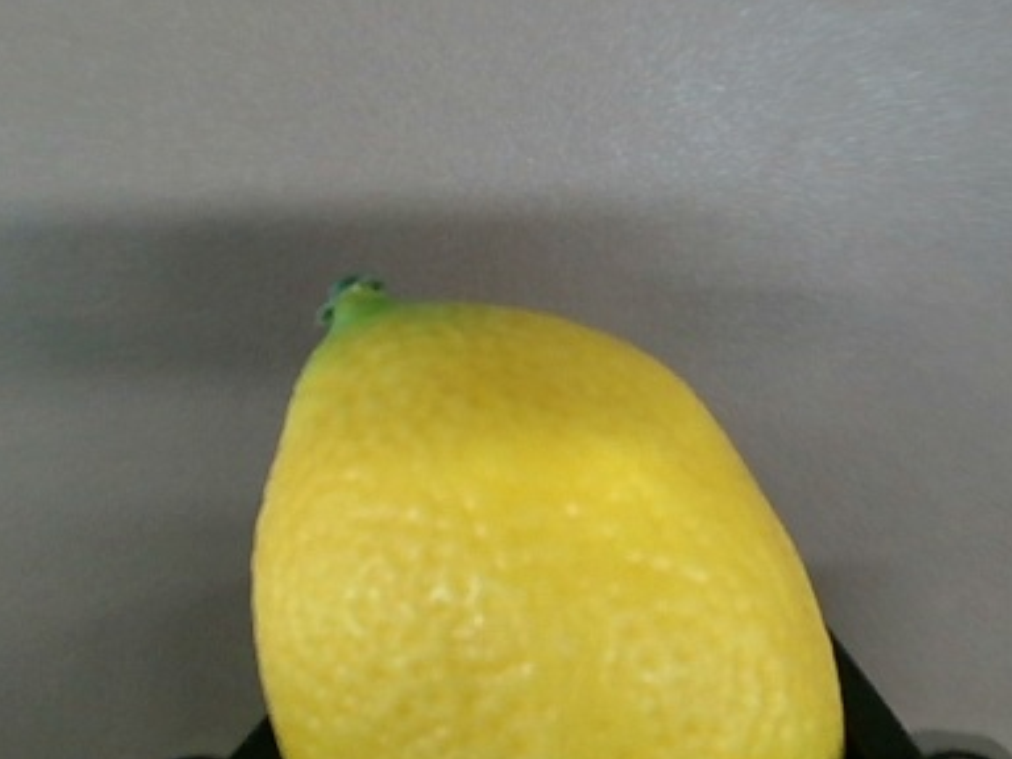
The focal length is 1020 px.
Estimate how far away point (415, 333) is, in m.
0.125
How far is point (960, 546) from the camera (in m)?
0.185
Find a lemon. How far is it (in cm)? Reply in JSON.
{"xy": [544, 657], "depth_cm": 10.8}
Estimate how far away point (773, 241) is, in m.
0.177
